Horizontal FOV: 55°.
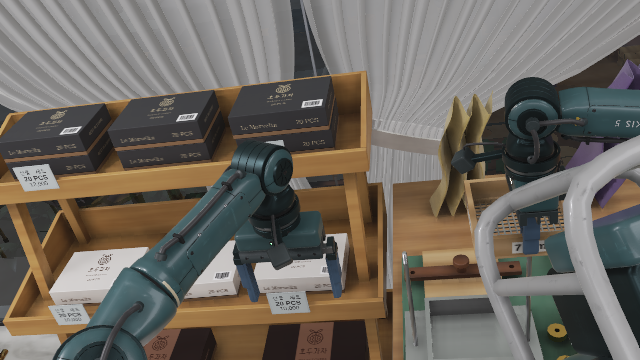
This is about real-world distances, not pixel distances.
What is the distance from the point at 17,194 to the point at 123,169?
0.774 feet

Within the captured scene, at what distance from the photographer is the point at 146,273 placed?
2.030 ft

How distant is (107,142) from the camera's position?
1471 mm

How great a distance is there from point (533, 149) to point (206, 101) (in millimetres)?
833

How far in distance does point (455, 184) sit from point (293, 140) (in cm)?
38.8

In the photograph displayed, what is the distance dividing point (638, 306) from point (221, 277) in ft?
3.641

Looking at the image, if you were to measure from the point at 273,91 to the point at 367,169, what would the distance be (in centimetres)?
28.9

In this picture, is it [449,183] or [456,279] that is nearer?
[456,279]

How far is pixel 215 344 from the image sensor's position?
1803 mm

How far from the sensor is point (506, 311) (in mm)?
524

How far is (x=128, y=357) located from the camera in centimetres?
56.5

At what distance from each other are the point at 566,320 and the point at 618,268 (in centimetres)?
11.1

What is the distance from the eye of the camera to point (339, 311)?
1330 mm

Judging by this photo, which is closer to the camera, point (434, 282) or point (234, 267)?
point (434, 282)

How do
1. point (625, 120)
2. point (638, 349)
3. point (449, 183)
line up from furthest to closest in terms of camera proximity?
point (449, 183) → point (625, 120) → point (638, 349)

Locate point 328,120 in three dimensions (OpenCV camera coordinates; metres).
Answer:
(0.018, -0.125, 1.283)

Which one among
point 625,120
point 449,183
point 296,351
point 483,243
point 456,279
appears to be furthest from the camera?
point 296,351

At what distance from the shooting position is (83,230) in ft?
5.645

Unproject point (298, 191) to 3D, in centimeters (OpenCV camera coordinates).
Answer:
(-5.6, 3.0, 159.2)

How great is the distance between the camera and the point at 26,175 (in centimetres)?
133.8

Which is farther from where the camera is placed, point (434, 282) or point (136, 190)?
point (136, 190)

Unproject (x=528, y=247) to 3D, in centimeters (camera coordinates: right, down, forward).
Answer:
(28.5, 9.2, 83.8)

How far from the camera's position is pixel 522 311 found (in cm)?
111.7
